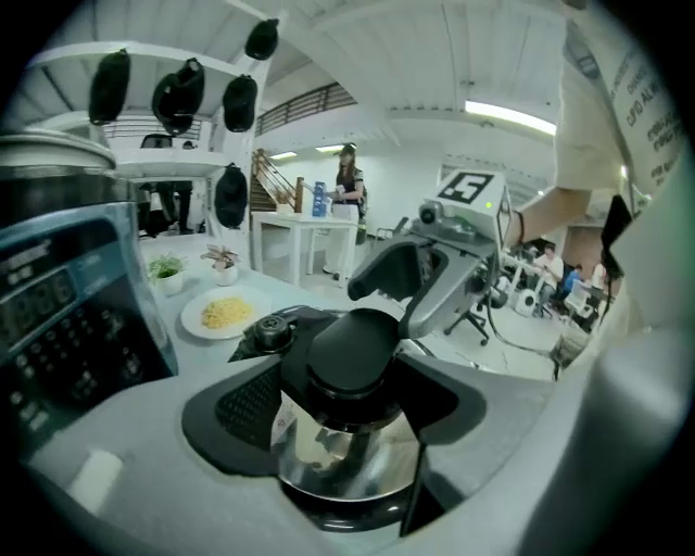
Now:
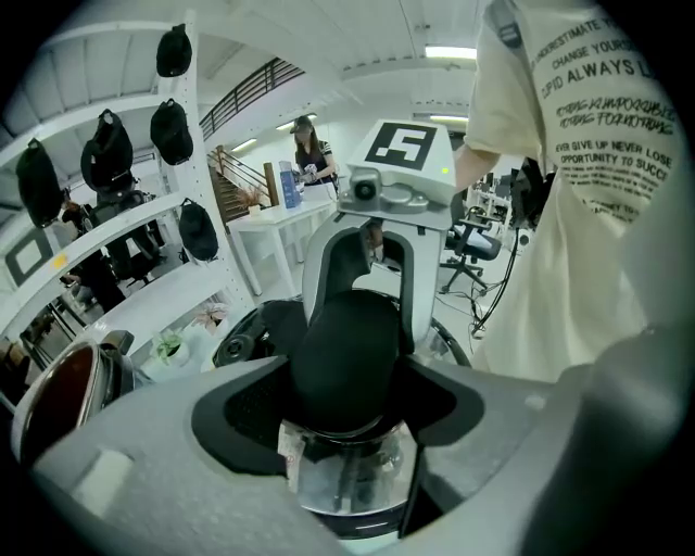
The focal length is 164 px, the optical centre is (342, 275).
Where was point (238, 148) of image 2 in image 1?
[277, 156]
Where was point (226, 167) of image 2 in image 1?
[261, 170]
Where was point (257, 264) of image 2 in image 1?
[267, 262]
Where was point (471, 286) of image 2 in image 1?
[473, 334]
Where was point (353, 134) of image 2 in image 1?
[386, 170]
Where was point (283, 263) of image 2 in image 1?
[296, 267]
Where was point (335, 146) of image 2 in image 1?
[367, 177]
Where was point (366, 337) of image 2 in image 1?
moved
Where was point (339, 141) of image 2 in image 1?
[372, 174]
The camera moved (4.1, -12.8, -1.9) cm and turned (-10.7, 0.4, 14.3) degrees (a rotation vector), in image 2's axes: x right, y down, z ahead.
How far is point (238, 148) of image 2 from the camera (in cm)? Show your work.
Same point in image 1: (277, 156)
Lens distortion: too large to triangulate
Depth ≈ 382.5 cm
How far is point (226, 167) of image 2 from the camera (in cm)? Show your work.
Same point in image 1: (261, 170)
Lens distortion: too large to triangulate
Depth ≈ 367.2 cm
